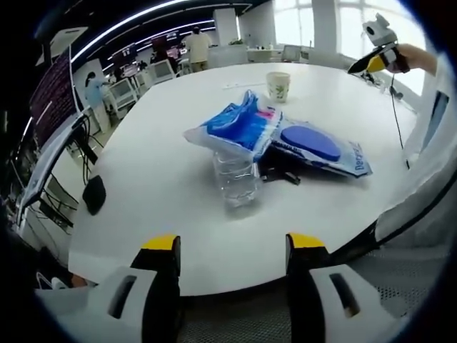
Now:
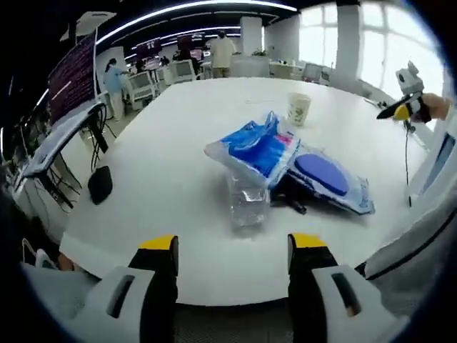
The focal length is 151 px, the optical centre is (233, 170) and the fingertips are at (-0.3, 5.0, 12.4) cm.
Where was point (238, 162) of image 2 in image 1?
[218, 140]
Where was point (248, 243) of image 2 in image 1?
[245, 223]
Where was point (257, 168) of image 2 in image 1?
[240, 144]
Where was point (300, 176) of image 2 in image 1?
[288, 147]
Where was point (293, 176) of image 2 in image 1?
[279, 148]
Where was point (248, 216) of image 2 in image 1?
[240, 195]
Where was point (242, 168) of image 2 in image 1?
[223, 145]
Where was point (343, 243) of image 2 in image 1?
[344, 209]
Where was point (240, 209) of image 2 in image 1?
[230, 188]
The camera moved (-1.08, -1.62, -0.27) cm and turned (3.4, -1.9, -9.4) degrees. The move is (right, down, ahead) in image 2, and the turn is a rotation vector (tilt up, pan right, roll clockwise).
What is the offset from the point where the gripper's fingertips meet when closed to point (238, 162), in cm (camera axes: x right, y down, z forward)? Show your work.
Same point in image 1: (218, 140)
Lens distortion: too large to triangulate
Estimated depth ≈ 16.0 cm
Right of the camera = (x − centre x) × depth ÷ focal length = (238 − 233) × 16.0 ÷ 151 = 0.5 cm
Down from the camera = (y − centre y) × depth ÷ focal length = (162 − 170) × 16.0 ÷ 151 = -0.8 cm
Offset = (right, down, depth) − fingertips = (0.5, -0.8, 16.0) − (-0.3, 5.0, 12.4) = (0.8, -5.8, 3.6) cm
Between the fingers? no
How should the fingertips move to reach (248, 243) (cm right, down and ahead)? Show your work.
Same point in image 1: (245, 223)
Lens distortion: small
With the camera's turn undone = (245, 223) rotated by (-3.4, 1.9, 9.4) degrees = (241, 235)
Parallax in y = 235 − 243 = -8 px, too small to triangulate
Estimated depth ≈ 17.5 cm
Right of the camera ≈ 2.0 cm
Down from the camera ≈ 9.3 cm
Offset = (right, down, depth) − fingertips = (2.0, 9.3, 17.5) − (-0.3, 5.0, 12.4) = (2.3, 4.3, 5.1) cm
Between the fingers? no
